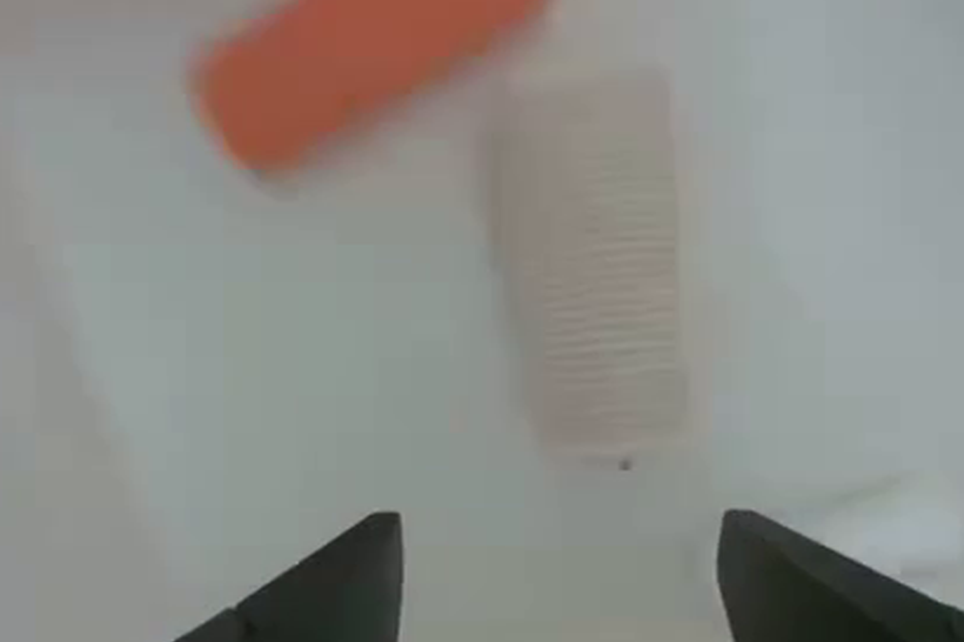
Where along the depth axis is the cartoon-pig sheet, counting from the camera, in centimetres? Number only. No cartoon-pig sheet in this image.
Where in the image do you see the white tube, and how far from the camera (in centimetres)? <892, 520>, 25.1 cm
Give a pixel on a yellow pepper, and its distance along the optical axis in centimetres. Not in this picture.
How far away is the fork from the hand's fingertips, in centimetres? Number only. Fork not found.
